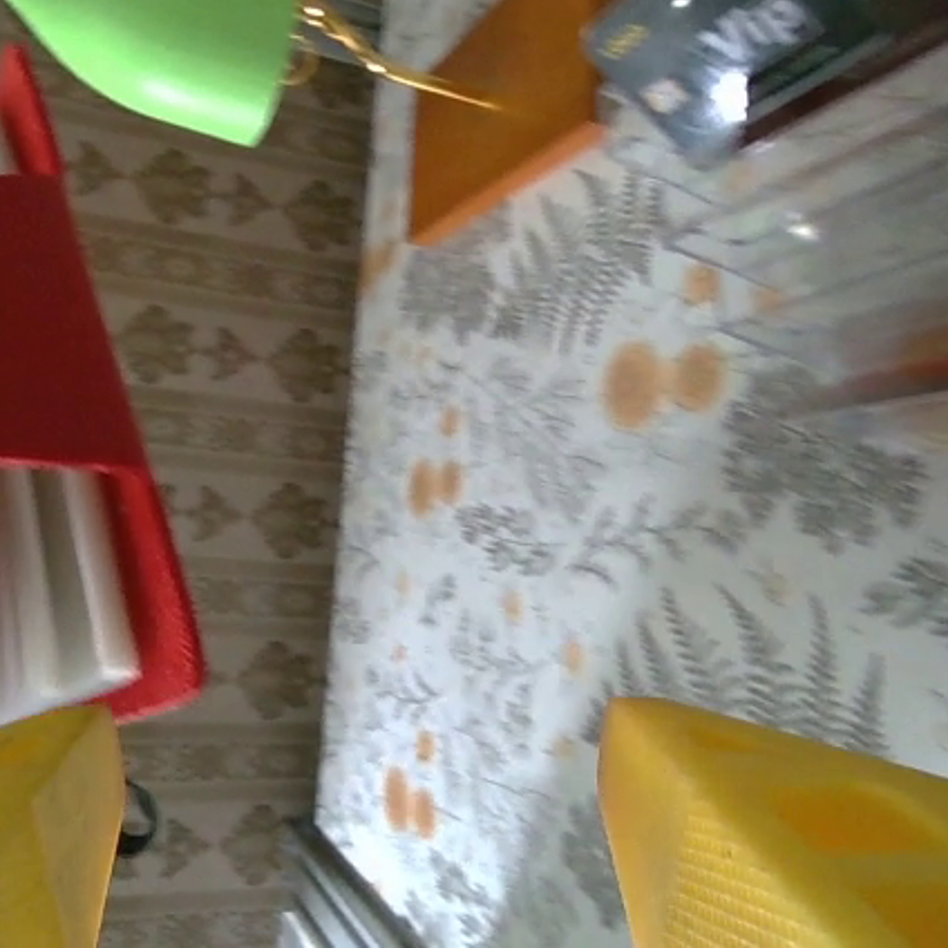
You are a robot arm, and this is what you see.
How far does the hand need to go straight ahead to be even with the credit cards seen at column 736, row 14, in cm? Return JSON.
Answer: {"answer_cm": 17.3}
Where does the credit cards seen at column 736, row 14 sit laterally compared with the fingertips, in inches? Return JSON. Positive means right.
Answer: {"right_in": 3.9}
